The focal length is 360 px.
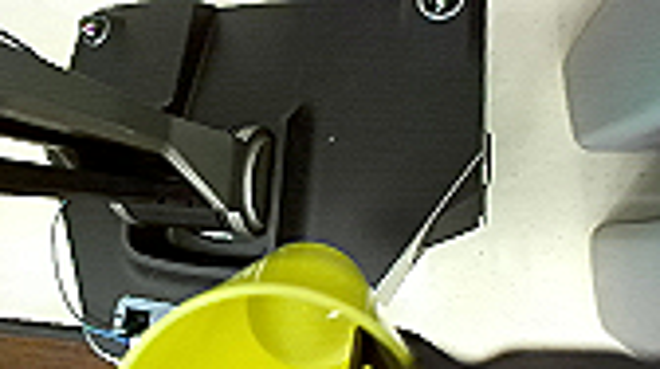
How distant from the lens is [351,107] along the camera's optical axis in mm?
436

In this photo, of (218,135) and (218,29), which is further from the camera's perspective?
(218,29)

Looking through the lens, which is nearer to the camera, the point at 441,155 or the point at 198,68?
the point at 441,155

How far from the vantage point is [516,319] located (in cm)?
63.7

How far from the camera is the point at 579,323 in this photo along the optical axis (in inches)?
24.45

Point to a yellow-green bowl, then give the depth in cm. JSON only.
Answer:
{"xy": [284, 316], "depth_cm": 16.2}

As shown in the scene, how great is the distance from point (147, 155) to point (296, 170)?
0.17 m

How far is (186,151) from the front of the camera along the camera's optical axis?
11.98 inches

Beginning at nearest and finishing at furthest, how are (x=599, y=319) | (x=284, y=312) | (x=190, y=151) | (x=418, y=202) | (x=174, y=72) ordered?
(x=284, y=312), (x=190, y=151), (x=418, y=202), (x=174, y=72), (x=599, y=319)

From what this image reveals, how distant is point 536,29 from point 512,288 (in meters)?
0.49

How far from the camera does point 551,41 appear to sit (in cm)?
66.3

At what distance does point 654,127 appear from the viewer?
474 mm

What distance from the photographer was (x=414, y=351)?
0.09 m

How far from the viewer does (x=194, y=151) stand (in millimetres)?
311

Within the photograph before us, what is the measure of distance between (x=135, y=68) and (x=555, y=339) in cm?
84.7

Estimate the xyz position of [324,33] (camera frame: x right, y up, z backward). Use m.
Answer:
(-0.007, 0.200, -0.469)

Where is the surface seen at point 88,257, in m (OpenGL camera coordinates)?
(-0.336, -0.102, -0.495)

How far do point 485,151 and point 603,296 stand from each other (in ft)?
1.38
